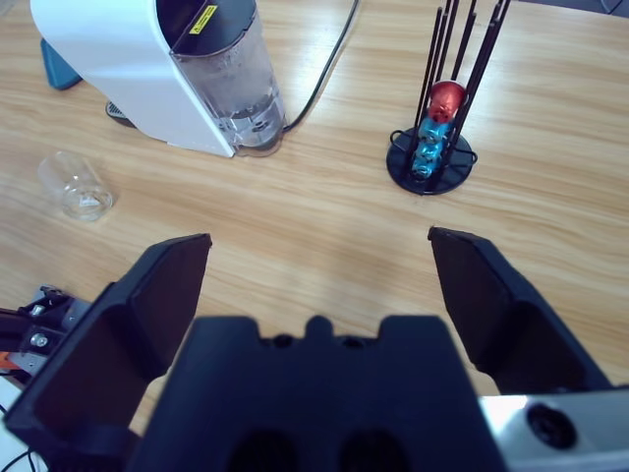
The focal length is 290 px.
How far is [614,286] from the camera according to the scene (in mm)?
316

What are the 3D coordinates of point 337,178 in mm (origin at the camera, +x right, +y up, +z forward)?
(22, 101, 414)

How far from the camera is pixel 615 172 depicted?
358 mm

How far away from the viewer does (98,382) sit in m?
0.067

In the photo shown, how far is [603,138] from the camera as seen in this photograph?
1.231 feet

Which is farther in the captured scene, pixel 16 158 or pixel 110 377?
pixel 16 158

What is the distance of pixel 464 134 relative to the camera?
408 millimetres

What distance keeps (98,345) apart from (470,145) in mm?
451

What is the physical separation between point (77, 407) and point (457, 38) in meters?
0.617

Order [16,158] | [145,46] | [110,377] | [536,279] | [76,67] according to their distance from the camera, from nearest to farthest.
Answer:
[110,377]
[145,46]
[536,279]
[76,67]
[16,158]

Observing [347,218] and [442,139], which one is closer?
[442,139]

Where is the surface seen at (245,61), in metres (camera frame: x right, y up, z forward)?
(-0.082, 0.201, 0.311)

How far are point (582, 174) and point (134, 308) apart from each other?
488mm

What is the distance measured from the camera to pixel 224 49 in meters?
0.287

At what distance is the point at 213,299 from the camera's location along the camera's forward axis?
37.8cm

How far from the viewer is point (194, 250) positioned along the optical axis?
4.31 inches

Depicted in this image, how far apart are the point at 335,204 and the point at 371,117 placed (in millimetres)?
153

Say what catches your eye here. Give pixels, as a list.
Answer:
- clear water tank [231, 84]
